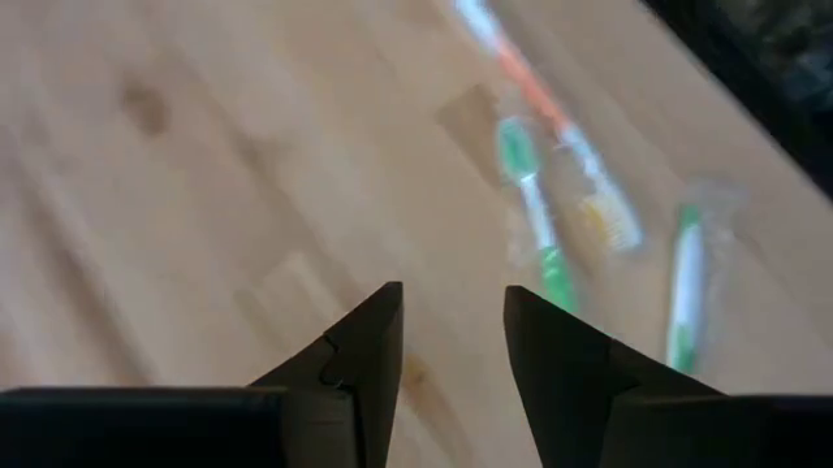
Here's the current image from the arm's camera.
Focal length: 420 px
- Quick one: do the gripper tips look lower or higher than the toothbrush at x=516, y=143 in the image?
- Lower.
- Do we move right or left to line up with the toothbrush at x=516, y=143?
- Right.
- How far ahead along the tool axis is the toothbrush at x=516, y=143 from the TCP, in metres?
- Approximately 0.129 metres.
